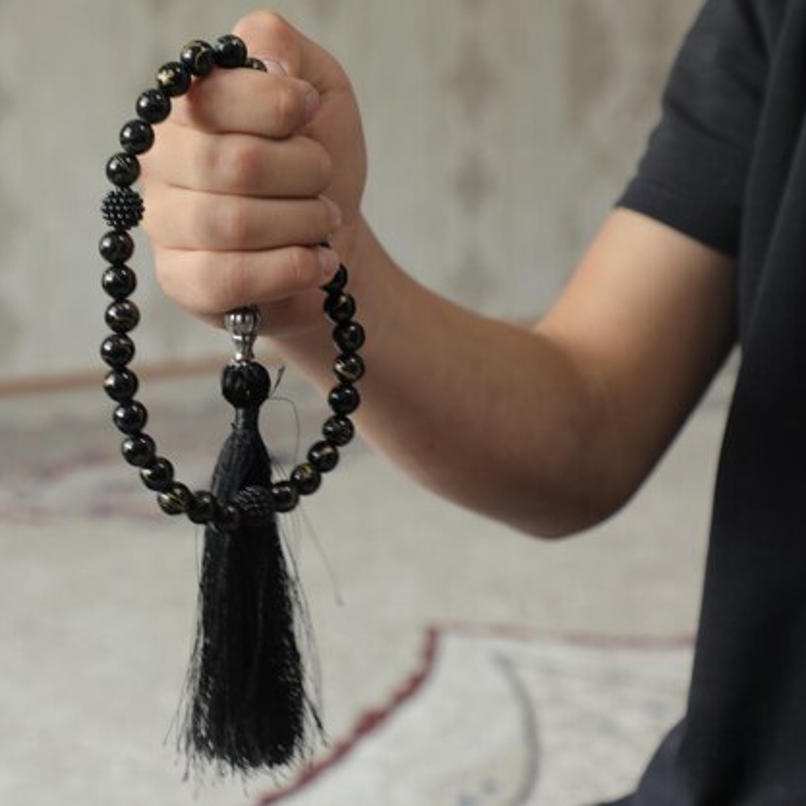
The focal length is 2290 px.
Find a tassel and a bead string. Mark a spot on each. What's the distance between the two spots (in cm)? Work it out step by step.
Tassel: at (248, 607), depth ≈ 72.5 cm
Bead string: at (130, 317), depth ≈ 69.8 cm
Difference in the image plane ≈ 9.8 cm
Depth difference = 72.5 - 69.8 = 2.7 cm
Straight-line distance = sqrt(difference in the image plane^2 + depth difference^2) = sqrt(9.8^2 + 2.7^2) = 10.2 cm
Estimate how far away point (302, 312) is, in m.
0.73
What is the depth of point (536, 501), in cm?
87.4
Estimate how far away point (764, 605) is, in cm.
76.0
